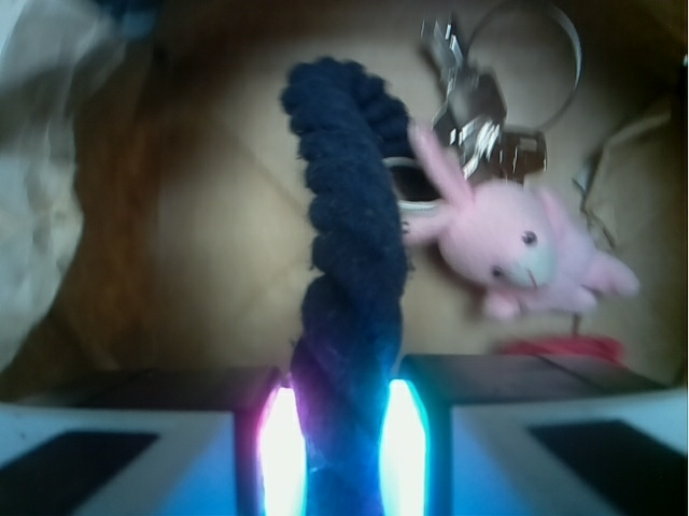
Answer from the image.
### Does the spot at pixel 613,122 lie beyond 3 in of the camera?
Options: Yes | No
Yes

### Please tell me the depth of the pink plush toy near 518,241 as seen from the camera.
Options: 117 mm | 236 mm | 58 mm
117 mm

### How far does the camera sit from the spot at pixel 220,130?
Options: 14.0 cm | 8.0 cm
14.0 cm

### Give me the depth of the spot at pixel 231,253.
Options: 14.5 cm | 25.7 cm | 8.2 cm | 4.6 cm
14.5 cm

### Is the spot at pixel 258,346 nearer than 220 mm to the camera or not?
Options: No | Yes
Yes

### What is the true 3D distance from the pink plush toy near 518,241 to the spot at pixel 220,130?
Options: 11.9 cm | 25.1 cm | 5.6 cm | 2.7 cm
11.9 cm

